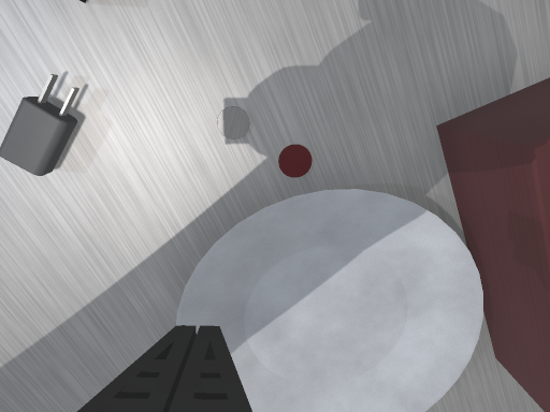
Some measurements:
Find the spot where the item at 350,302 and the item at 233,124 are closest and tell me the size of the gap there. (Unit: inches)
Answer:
2 inches
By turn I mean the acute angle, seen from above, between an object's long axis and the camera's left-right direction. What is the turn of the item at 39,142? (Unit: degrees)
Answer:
56 degrees
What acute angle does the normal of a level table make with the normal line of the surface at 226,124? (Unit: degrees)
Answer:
0 degrees
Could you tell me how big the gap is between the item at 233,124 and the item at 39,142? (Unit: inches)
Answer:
3 inches
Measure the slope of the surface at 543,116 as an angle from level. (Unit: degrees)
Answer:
90 degrees
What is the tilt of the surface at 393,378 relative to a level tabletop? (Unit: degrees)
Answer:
22 degrees
